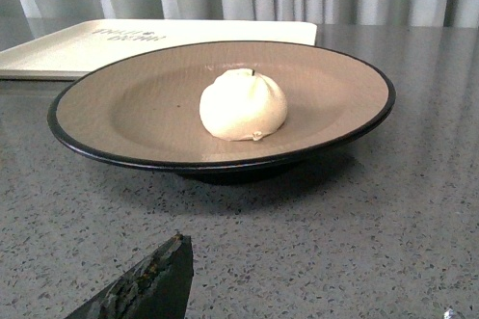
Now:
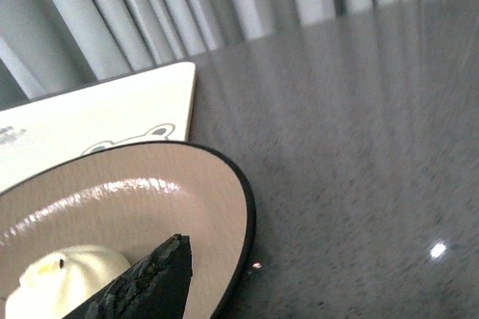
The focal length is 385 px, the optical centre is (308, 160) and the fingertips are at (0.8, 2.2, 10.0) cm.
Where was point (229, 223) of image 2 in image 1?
[370, 93]
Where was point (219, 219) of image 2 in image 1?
[359, 91]
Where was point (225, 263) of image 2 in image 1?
[367, 112]
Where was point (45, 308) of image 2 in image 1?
[240, 96]
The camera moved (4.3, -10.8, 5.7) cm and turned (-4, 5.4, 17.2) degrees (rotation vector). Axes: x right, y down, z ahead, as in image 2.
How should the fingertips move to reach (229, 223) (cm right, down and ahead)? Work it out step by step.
Match in image 1: (370, 93)
Lens distortion: small
Without the rotation = (370, 93) rotated by (4, -5.4, -17.2) degrees = (308, 56)
Disparity in y = 56 - 223 = -167 px
Pixels from centre = 56 - 160 = -104 px
Depth = (focal length * move down - pixels from centre * move ahead) / disparity = (385 * (-10.8) - (-104) * 5.7) / (-167) = (-4158 - (-592.8)) / (-167) = -3565.2 / (-167) = 21.3 cm
Right of the camera = (x - centre x) * depth / focal length = (229 - 308) * 21.3 / 385 = -4.4 cm
Down from the camera = (y - centre y) * depth / focal length = (223 - 160) * 21.3 / 385 = 3.5 cm
From the fingertips = (right, down, depth) - fingertips = (-4.4, 3.5, 21.3) - (0.8, 2.2, 10.0) = (-5.2, 1.3, 11.3) cm
Would the fingertips close on that exact spot? no
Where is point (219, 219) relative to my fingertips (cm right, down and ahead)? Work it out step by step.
Match in image 1: (359, 91)
Lens distortion: small
Without the rotation = (359, 91) rotated by (4, -5.4, -17.2) degrees = (297, 57)
Disparity in y = 57 - 219 = -162 px
Pixels from centre = 57 - 160 = -103 px
Depth = (focal length * move down - pixels from centre * move ahead) / disparity = (385 * (-10.8) - (-103) * 5.7) / (-162) = (-4158 - (-587.1)) / (-162) = -3570.9 / (-162) = 22.0 cm
Right of the camera = (x - centre x) * depth / focal length = (219 - 308) * 22.0 / 385 = -5.1 cm
Down from the camera = (y - centre y) * depth / focal length = (219 - 160) * 22.0 / 385 = 3.4 cm
From the fingertips = (right, down, depth) - fingertips = (-5.1, 3.4, 22.0) - (0.8, 2.2, 10.0) = (-5.9, 1.2, 12.0) cm
Would the fingertips close on that exact spot? no
